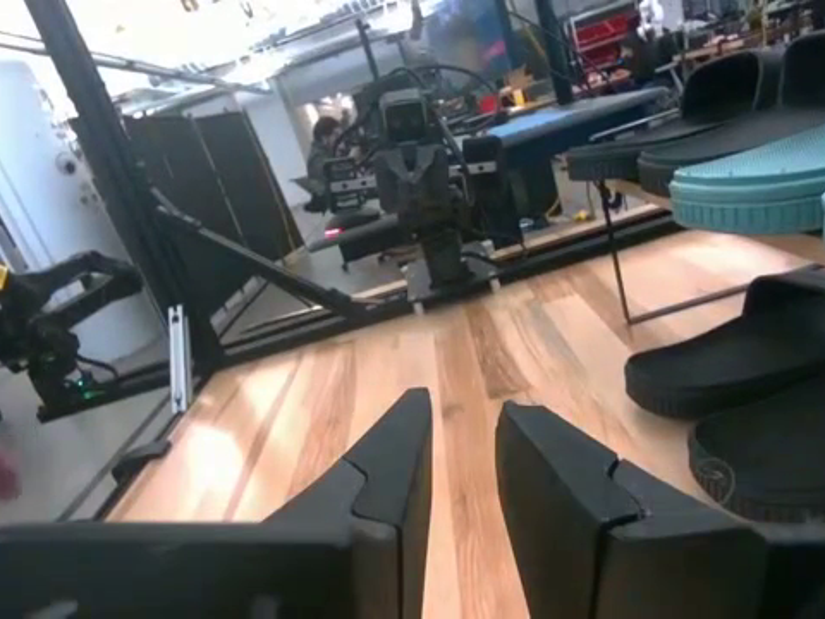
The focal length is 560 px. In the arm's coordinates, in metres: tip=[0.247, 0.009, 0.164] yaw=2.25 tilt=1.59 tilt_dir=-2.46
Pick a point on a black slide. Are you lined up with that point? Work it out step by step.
Black slide: pixel (776, 346)
Going straight down, the gripper lands: below the image
Error right in the image ≈ 0.204 m
Error up in the image ≈ 0.252 m
Image right, in the arm's axes = (cos(yaw), sin(yaw)) = (cos(2.25), sin(2.25)) = (-0.628, 0.778)
Image up, in the arm's axes = (-sin(yaw), cos(yaw)) = (-0.778, -0.628)
Move = error right * image right + error up * image up = 0.204 * (-0.628, 0.778) + 0.252 * (-0.778, -0.628) = (-0.324, 0.000) m
Goal = tip + move = (0.247, 0.009) + (-0.324, 0.000) = (-0.077, 0.009) m
Length of the move = sqrt((-0.324)^2 + 0.000^2) = 0.324 m
Lined up (within 0.02 m)? 0.324 >= 0.02, so no
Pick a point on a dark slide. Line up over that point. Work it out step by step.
Dark slide: pixel (729, 88)
Going straight down, the gripper lands: below the image
Error right in the image ≈ 0.242 m
Error up in the image ≈ 0.359 m
Image right, in the arm's axes = (cos(yaw), sin(yaw)) = (cos(2.25), sin(2.25)) = (-0.628, 0.778)
Image up, in the arm's axes = (-sin(yaw), cos(yaw)) = (-0.778, -0.628)
Move = error right * image right + error up * image up = 0.242 * (-0.628, 0.778) + 0.359 * (-0.778, -0.628) = (-0.431, -0.037) m
Goal = tip + move = (0.247, 0.009) + (-0.431, -0.037) = (-0.184, -0.028) m
Length of the move = sqrt((-0.431)^2 + (-0.037)^2) = 0.433 m
Lined up to begin with (within 0.02 m)? 0.433 >= 0.02, so no
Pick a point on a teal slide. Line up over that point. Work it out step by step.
Teal slide: pixel (745, 195)
Going straight down, the gripper lands: below the image
Error right in the image ≈ 0.124 m
Error up in the image ≈ 0.128 m
Image right, in the arm's axes = (cos(yaw), sin(yaw)) = (cos(2.25), sin(2.25)) = (-0.628, 0.778)
Image up, in the arm's axes = (-sin(yaw), cos(yaw)) = (-0.778, -0.628)
Move = error right * image right + error up * image up = 0.124 * (-0.628, 0.778) + 0.128 * (-0.778, -0.628) = (-0.177, 0.016) m
Goal = tip + move = (0.247, 0.009) + (-0.177, 0.016) = (0.070, 0.025) m
Length of the move = sqrt((-0.177)^2 + 0.016^2) = 0.178 m
Lined up to begin with (within 0.02 m)? 0.178 >= 0.02, so no
